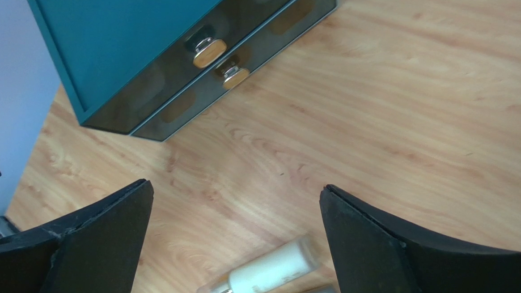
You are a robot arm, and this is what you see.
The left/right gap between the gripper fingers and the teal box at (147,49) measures 9.4 centimeters to the left.
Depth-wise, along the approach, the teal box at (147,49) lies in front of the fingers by 19.8 centimeters.
